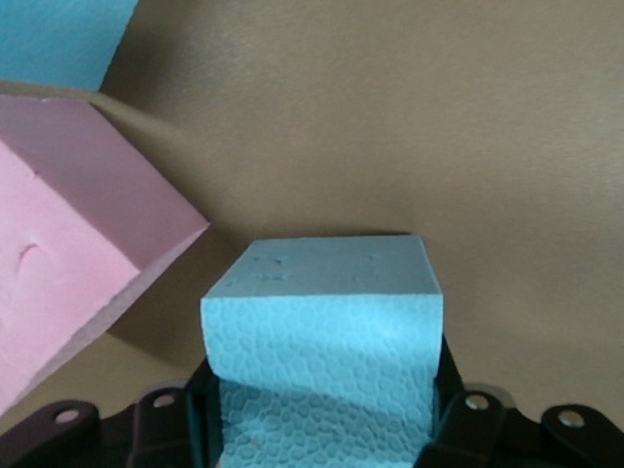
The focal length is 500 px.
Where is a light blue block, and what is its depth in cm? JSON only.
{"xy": [324, 327], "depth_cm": 12.8}
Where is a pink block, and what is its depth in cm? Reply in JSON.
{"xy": [66, 224], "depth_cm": 12.3}
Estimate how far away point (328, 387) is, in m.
0.130
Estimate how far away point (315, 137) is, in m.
0.179
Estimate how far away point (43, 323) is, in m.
0.126
